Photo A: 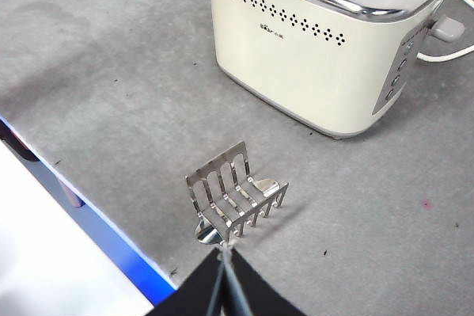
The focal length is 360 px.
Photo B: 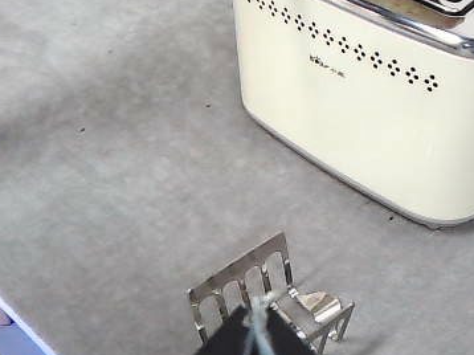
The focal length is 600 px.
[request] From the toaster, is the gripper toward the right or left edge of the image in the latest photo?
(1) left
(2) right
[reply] (1)
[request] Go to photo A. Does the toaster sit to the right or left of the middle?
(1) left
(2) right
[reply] (2)
